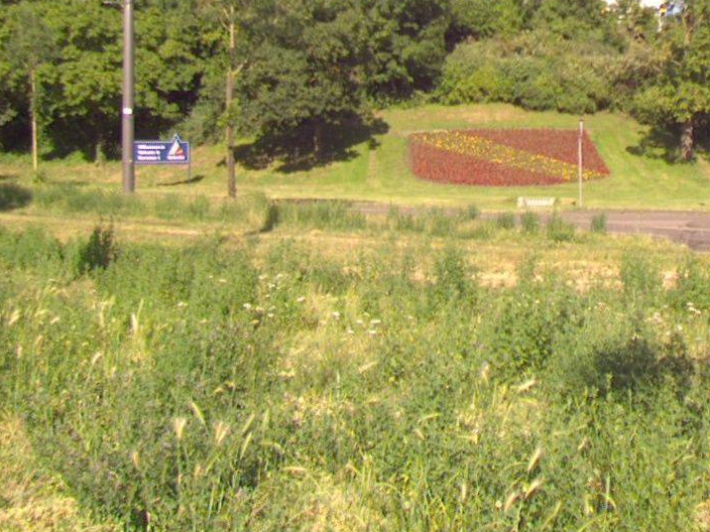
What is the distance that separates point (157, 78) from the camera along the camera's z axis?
54.6 meters

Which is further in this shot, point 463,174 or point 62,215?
point 463,174

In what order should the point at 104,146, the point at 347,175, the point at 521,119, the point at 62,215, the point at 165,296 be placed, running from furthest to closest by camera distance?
the point at 104,146, the point at 521,119, the point at 347,175, the point at 62,215, the point at 165,296

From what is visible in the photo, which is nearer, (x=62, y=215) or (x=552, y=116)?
(x=62, y=215)

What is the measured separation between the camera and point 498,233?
18405mm

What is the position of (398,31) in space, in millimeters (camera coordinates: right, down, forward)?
(2285, -11860, 51594)

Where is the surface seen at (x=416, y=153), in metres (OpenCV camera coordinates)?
(2.94, -5.21, 47.77)

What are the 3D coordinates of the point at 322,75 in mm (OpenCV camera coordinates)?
(-1449, -8271, 44521)

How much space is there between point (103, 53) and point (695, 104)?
3085 centimetres

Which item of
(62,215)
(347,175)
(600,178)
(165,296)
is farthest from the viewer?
(347,175)

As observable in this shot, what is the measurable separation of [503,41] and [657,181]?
51.0 ft

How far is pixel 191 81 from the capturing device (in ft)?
183

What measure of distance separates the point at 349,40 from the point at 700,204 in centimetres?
2189

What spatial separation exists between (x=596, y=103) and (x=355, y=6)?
1356 centimetres

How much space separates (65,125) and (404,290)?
6090cm

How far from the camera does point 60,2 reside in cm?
5529

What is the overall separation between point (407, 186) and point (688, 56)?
1438 cm

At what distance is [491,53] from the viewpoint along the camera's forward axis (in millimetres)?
55026

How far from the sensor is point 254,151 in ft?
171

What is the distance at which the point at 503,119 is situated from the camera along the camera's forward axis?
51744mm

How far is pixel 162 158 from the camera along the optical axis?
153 ft

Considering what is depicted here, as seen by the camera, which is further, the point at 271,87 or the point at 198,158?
the point at 198,158

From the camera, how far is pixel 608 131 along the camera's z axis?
164 ft
